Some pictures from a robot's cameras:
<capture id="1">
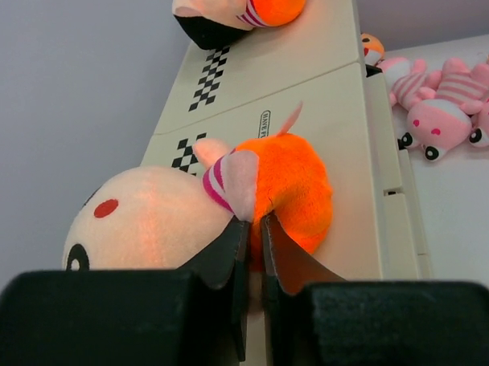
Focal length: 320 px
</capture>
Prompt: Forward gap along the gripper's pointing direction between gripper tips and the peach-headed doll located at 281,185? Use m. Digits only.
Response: 0.008

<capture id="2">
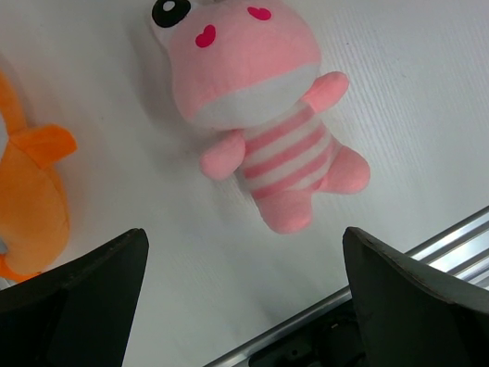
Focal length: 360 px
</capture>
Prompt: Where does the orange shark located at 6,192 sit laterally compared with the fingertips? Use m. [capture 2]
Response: left 0.163

